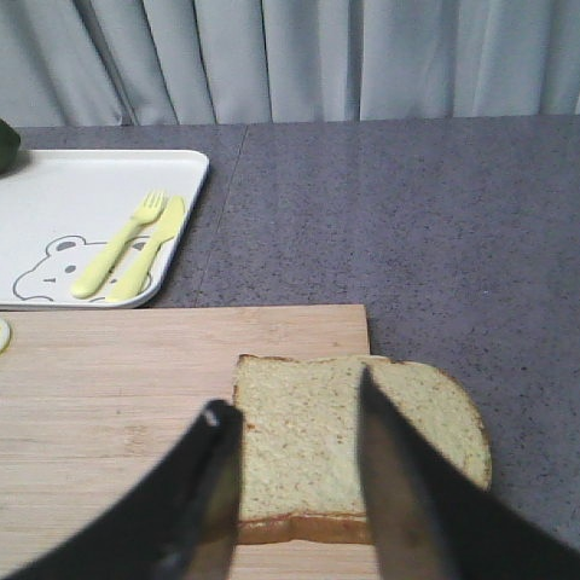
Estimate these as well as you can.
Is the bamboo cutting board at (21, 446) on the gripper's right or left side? Left.
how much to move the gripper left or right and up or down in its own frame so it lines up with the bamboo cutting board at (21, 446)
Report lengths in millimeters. Left: 160mm, down: 148mm.
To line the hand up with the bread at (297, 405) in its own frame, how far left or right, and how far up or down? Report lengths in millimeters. Right: 3mm, down: 121mm.
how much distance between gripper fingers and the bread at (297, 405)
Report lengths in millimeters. Roughly 234mm.
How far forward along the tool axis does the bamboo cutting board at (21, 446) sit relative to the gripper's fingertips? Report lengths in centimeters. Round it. Roughly 20cm.
